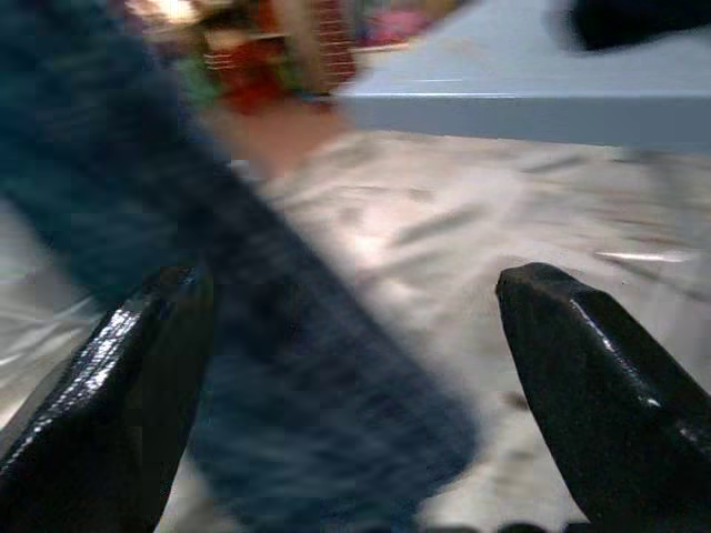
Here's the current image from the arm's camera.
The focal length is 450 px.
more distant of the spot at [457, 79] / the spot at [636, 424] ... spot at [457, 79]
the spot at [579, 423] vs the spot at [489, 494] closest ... spot at [579, 423]
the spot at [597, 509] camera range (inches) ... 2.7
